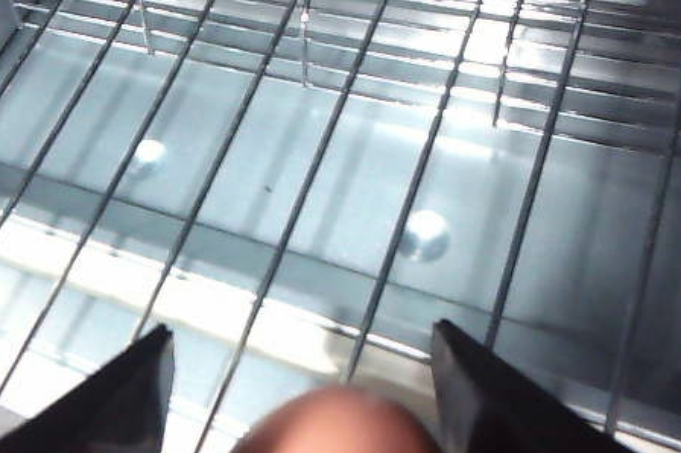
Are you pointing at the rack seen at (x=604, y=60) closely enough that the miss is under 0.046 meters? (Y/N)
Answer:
N
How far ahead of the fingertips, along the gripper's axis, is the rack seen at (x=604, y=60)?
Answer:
11.9 centimeters
